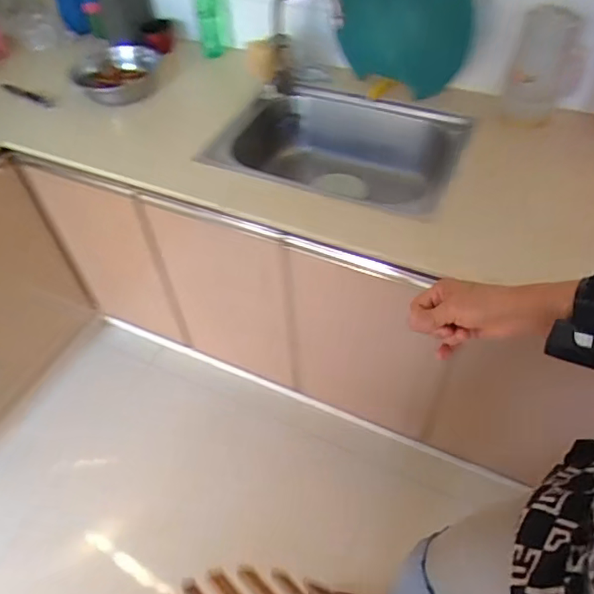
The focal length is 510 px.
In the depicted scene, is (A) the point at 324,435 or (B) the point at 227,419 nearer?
(A) the point at 324,435

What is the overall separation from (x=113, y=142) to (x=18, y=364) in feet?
2.652

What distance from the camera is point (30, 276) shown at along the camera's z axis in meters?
1.698

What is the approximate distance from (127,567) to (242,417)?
1.808 ft

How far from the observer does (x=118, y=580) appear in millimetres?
1332

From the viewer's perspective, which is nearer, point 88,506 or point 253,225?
point 253,225

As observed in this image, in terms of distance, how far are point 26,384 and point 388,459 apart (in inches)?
47.83

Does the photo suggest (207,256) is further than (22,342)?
No

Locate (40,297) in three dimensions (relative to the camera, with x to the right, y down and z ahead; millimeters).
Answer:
(-871, 1, 1737)

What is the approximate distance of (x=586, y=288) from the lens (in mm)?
493

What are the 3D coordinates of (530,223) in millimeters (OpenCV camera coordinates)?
(546, -173, 1199)

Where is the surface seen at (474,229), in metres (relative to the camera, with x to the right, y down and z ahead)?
(0.426, -0.162, 1.231)

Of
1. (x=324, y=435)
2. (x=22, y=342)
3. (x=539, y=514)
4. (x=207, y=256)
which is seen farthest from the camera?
(x=22, y=342)

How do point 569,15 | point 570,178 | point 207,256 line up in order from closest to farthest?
point 569,15, point 570,178, point 207,256

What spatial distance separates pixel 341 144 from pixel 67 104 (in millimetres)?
743

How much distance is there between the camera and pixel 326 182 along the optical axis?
1.331 meters

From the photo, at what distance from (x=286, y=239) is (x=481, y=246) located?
51.8cm

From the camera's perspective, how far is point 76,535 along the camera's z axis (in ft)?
4.650

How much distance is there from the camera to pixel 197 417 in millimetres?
1794

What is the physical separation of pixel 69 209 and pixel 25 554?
36.68 inches

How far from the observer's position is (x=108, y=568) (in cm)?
134.8

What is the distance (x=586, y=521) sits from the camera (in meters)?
0.415

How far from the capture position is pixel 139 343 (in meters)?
1.894
